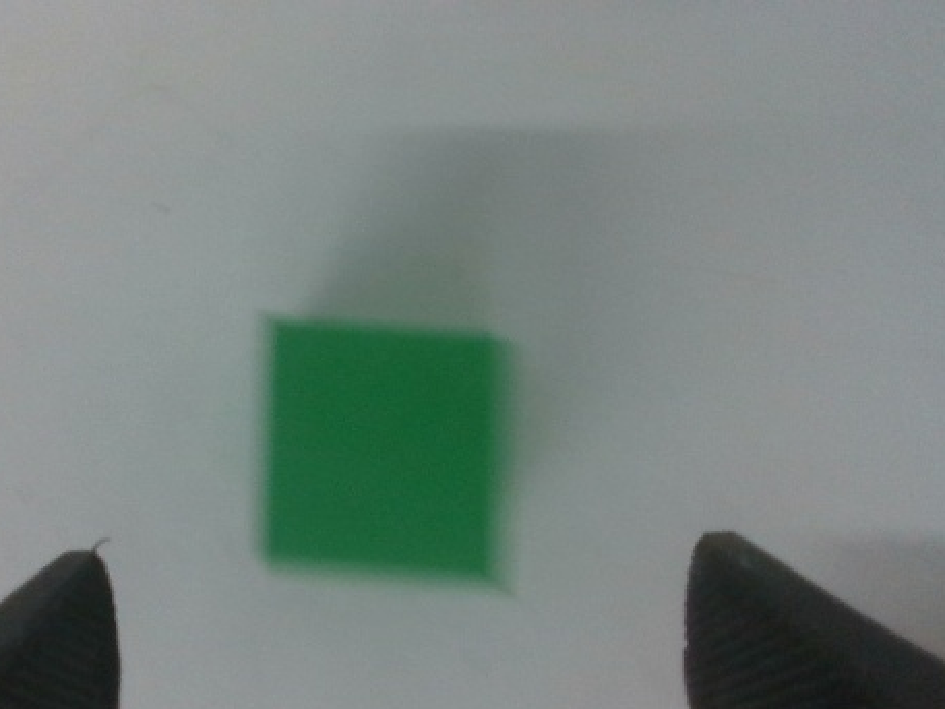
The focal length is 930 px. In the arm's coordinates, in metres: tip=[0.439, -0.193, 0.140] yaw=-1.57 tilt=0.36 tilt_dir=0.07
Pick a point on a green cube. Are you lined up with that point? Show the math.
Green cube: at (385, 393)
Spot straight below the gripper: (406, 483)
Gap right in the image ≈ -0.004 m
Gap up in the image ≈ 0.022 m
Image right, in the arm's axes = (cos(yaw), sin(yaw)) = (cos(-1.57), sin(-1.57)) = (0.001, -1.000)
Image up, in the arm's axes = (-sin(yaw), cos(yaw)) = (1.000, 0.001)
Move = gap right · image right + gap up · image up = -0.004 · (0.001, -1.000) + 0.022 · (1.000, 0.001) = (0.022, 0.004) m
New position = tip + move = (0.439, -0.193) + (0.022, 0.004) = (0.461, -0.189) m
Length of the move = √(0.022² + 0.004²) = 0.022 m
Lined up (within 0.02 m)? 0.022 ≥ 0.02, so no
